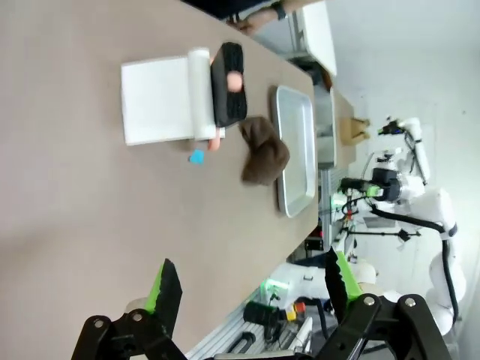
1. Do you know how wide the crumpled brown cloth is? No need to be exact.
9 cm.
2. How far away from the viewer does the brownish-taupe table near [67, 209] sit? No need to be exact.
24 cm.
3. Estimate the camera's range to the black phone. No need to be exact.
25 cm.
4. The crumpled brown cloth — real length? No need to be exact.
14 cm.
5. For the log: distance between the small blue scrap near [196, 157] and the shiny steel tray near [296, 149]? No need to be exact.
48 cm.
